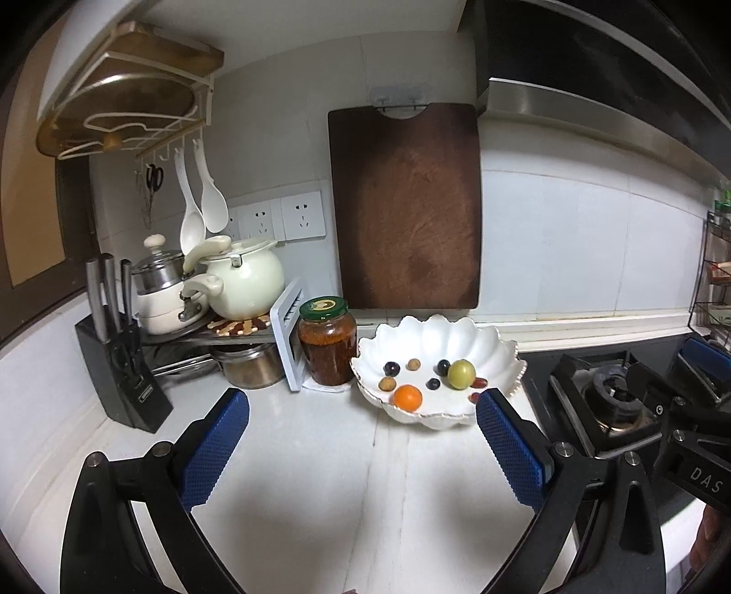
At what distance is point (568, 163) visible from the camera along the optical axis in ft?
1.28

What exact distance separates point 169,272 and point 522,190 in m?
0.69

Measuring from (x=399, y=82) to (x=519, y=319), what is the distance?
54.0 cm

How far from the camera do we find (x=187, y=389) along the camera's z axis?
500mm

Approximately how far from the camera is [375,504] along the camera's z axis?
277 millimetres

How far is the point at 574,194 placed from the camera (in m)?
0.41

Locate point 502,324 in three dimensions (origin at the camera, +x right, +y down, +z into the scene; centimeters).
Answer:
(30.0, 2.9, 55.0)

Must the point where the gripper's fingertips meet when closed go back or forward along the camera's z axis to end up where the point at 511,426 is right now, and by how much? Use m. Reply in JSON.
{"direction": "back", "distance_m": 0.049}

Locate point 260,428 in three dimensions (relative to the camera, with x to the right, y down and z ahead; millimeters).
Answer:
(-166, 191, 406)

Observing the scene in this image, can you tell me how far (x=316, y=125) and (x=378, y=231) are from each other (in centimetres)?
24.1

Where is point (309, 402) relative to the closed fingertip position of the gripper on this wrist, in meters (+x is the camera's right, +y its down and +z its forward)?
(-0.091, 0.124, 0.331)

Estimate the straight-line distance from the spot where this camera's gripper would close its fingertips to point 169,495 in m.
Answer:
0.10

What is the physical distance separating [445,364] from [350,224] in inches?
11.85

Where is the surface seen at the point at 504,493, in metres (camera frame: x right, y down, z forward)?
(0.172, 0.223, 0.257)

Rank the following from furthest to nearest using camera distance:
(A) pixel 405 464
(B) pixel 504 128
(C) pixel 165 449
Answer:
(B) pixel 504 128 > (A) pixel 405 464 > (C) pixel 165 449

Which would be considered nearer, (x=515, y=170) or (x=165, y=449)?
(x=165, y=449)

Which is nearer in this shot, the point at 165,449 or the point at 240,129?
the point at 165,449

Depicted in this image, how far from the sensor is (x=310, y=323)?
454 mm

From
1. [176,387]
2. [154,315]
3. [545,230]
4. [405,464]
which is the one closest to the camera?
[405,464]

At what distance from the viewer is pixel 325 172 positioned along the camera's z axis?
48.3 cm

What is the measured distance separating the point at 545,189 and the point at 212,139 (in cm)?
70.2

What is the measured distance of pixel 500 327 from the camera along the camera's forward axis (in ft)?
1.80

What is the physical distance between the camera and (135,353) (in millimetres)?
358

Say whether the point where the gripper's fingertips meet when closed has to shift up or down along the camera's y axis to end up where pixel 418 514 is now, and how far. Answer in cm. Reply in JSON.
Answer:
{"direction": "down", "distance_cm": 20.0}

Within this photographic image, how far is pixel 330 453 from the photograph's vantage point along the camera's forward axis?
358 millimetres

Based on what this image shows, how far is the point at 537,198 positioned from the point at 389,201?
29.4 cm

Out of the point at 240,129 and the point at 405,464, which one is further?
the point at 240,129
